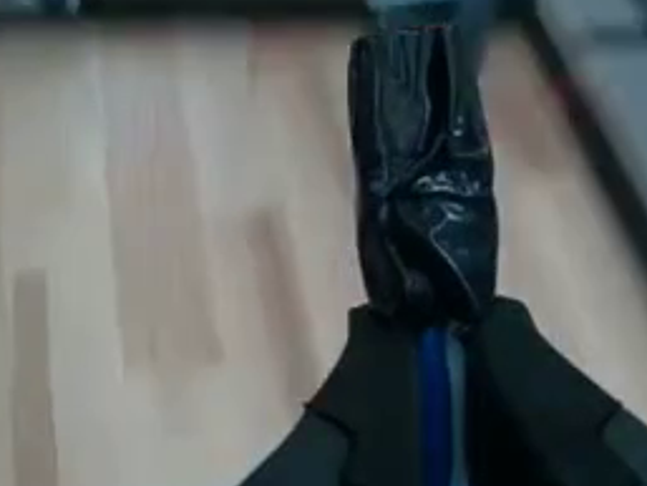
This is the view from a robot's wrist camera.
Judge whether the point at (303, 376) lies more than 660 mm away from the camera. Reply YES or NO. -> NO
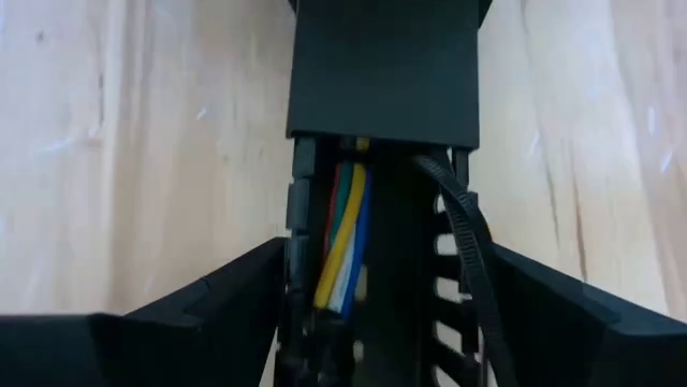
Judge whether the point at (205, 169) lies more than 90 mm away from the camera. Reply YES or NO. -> YES
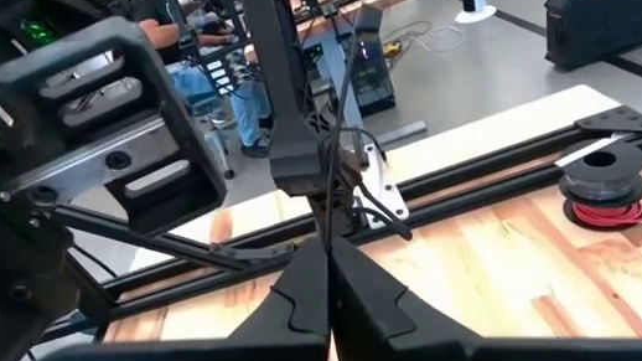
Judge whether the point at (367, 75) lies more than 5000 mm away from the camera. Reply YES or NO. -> NO
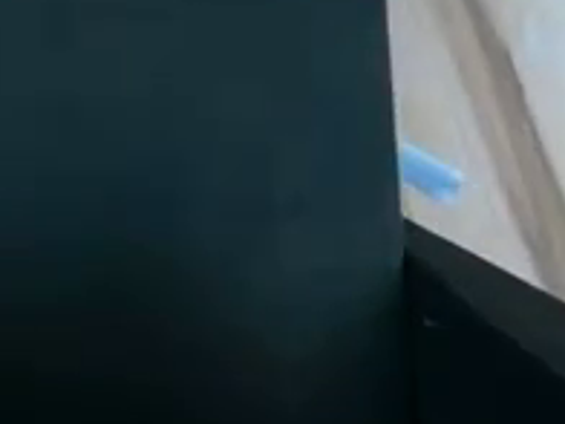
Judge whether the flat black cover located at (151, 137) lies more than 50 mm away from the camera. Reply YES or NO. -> YES
